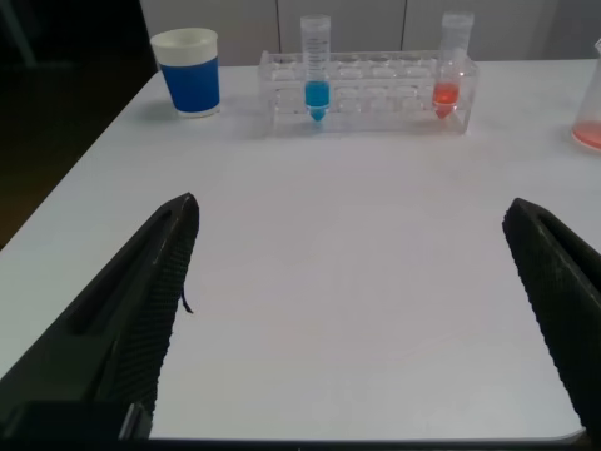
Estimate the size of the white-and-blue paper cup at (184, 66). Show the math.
Physical size ≈ 10.7 cm
Endpoints: (183, 29), (186, 115)
Size in pixels = √((186 − 183)² + (115 − 29)²) = 86 px
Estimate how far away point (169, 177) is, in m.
0.412
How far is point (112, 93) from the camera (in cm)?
253.8
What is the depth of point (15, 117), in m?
2.328
